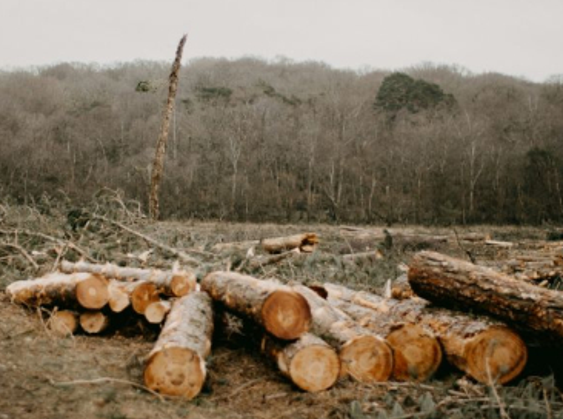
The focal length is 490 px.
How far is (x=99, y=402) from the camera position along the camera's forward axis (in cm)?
336

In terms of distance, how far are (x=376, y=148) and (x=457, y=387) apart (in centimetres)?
3393

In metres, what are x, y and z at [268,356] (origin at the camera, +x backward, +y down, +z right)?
(-4.34, 1.22, -0.14)

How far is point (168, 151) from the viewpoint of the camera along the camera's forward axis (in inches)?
1428

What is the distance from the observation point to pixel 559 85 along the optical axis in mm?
52935

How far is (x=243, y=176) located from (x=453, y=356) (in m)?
29.8

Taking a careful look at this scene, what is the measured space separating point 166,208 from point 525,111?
3291 centimetres

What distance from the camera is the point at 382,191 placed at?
3212 centimetres

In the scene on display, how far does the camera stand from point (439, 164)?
33.6m

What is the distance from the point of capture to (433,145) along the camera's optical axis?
36046 mm

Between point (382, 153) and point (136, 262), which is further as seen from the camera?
point (382, 153)

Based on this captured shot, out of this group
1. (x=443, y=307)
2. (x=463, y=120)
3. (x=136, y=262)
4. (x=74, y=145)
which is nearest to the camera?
(x=443, y=307)

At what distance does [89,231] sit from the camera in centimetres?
816

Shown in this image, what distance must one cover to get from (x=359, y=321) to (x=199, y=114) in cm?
3839

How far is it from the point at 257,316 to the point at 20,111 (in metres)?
39.2

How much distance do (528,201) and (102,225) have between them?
2783 centimetres

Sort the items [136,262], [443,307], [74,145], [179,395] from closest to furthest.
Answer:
[179,395], [443,307], [136,262], [74,145]

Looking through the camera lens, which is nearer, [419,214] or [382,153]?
[419,214]

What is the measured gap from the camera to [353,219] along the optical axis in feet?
93.5

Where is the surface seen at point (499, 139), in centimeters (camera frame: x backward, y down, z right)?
(-3846, -539, 1576)

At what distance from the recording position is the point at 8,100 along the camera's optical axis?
3711cm

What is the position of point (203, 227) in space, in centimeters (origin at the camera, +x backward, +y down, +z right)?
(-1945, 67, -315)

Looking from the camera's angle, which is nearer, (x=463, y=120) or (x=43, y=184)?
(x=43, y=184)
